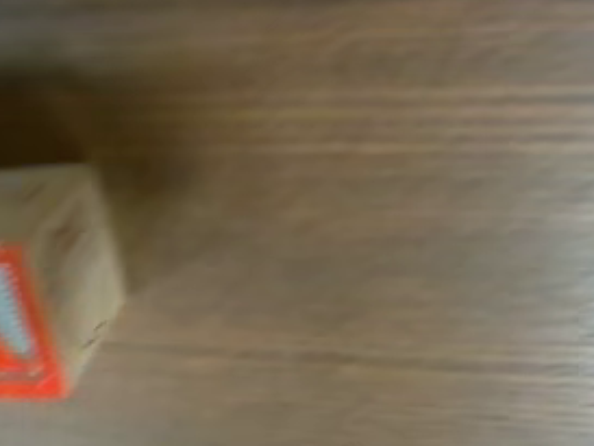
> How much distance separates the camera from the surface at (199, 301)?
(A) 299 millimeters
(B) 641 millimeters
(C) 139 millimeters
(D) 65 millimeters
C
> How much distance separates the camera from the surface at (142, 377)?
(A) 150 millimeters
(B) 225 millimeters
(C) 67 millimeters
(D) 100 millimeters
A
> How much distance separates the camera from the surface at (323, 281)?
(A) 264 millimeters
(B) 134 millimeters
B
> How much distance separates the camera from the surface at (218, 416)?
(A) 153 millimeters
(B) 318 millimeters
A
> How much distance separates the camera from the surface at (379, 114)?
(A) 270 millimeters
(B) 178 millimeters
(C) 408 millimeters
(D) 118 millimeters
D
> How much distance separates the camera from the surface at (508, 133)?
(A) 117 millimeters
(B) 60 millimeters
A
